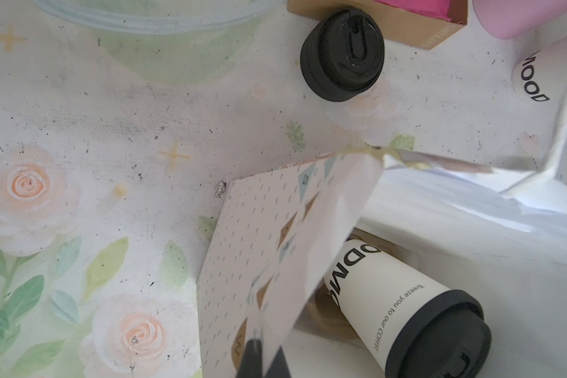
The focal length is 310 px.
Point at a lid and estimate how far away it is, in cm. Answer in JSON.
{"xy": [343, 48], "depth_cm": 33.1}
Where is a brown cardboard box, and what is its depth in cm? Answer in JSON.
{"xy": [313, 0], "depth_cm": 35.1}
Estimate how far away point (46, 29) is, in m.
0.307
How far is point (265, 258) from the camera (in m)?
0.139
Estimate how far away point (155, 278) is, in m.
0.314
